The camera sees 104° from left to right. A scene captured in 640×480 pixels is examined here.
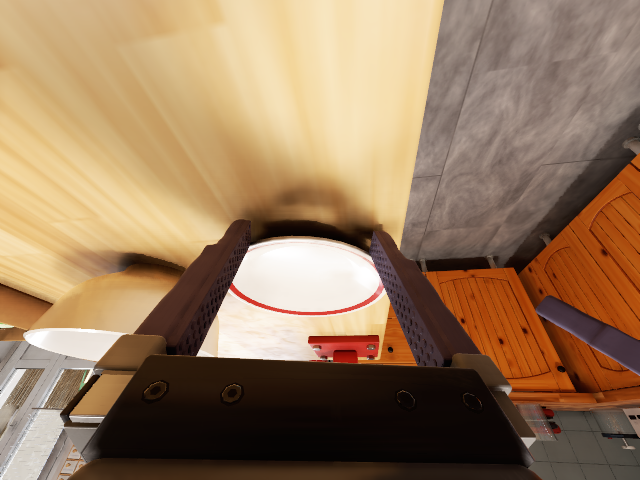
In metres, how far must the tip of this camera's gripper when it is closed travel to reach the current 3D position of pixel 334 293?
0.099

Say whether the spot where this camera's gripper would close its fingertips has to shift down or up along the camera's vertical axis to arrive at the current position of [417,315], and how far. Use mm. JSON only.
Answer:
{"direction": "down", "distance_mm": 32}

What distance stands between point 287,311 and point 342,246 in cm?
13.3

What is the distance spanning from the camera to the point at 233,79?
0.332ft

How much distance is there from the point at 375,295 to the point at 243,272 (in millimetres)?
117

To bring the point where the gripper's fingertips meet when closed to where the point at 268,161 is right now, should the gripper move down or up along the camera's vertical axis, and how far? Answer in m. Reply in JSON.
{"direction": "up", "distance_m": 0.040}

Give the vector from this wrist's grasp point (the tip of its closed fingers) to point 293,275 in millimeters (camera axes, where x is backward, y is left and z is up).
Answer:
(-56, 19, -34)

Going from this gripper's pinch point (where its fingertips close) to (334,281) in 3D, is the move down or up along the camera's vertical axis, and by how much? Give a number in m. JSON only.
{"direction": "down", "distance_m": 0.041}

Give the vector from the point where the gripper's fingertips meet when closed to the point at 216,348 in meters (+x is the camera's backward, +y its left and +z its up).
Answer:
(-0.053, 0.087, -0.099)

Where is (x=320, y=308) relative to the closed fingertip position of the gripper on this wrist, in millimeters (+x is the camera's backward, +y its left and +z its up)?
(-92, -6, -74)

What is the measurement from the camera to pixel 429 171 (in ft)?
4.064

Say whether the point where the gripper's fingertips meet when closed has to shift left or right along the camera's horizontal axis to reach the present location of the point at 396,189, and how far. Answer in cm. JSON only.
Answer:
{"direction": "right", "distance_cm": 5.0}

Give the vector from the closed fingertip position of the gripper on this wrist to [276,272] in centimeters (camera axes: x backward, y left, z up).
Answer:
(-5.2, 3.3, -3.1)

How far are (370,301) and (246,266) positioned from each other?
0.117 m

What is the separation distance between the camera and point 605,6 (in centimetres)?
74.3

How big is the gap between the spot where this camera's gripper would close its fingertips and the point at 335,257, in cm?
3.8

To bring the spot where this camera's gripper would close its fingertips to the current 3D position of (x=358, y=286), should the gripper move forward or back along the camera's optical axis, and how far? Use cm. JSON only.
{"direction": "forward", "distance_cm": 6.0}

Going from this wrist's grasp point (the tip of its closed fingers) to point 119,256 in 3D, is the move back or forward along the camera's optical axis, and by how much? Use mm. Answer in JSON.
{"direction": "forward", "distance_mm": 47}

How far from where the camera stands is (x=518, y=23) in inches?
30.69

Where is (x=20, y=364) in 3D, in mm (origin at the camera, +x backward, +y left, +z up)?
(-2402, 2900, -1205)
